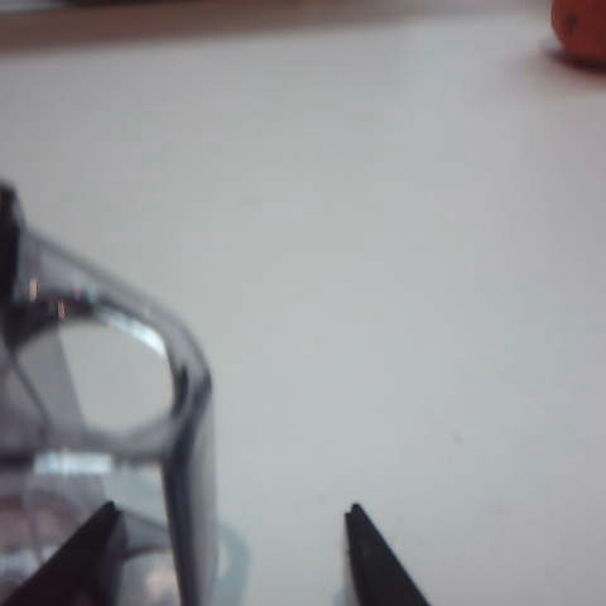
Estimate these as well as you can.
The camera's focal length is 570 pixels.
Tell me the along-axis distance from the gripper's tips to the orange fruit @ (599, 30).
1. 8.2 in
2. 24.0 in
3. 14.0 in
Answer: 3
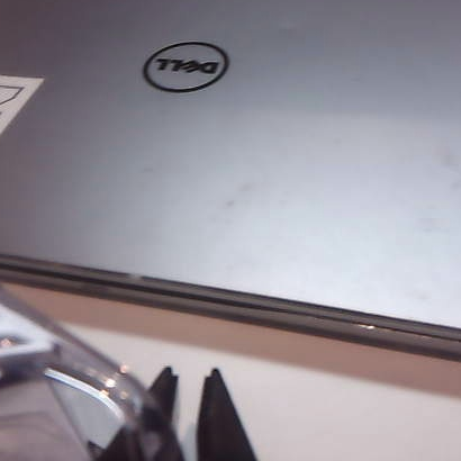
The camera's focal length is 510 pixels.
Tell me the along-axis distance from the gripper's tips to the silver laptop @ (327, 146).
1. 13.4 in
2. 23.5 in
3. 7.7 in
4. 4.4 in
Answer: 4
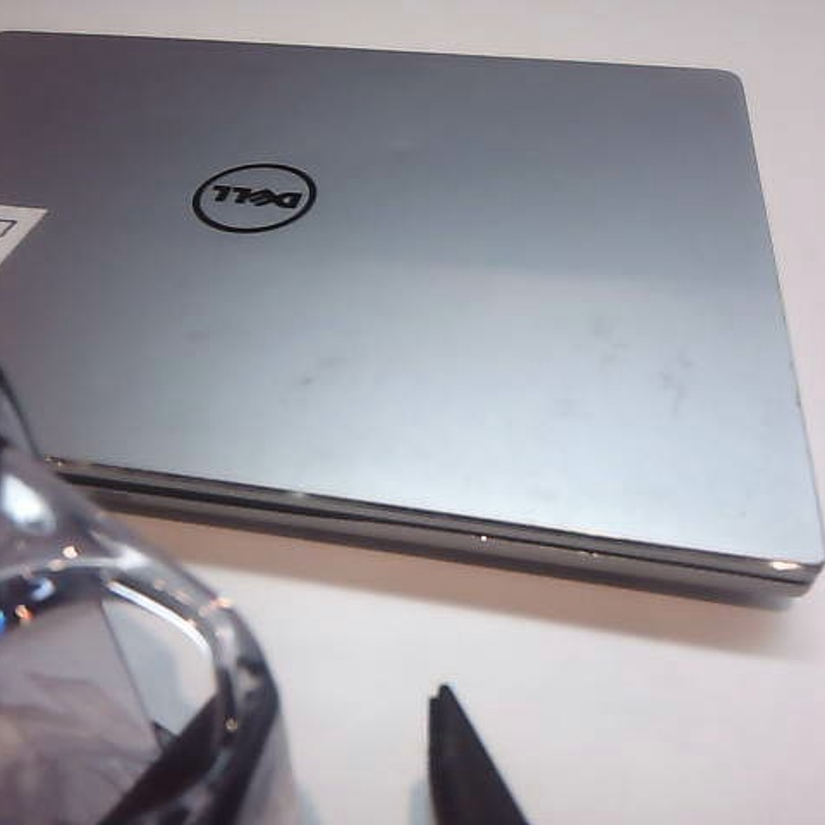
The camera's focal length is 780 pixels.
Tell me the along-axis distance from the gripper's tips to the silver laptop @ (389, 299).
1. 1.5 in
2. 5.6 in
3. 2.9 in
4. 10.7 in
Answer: 2
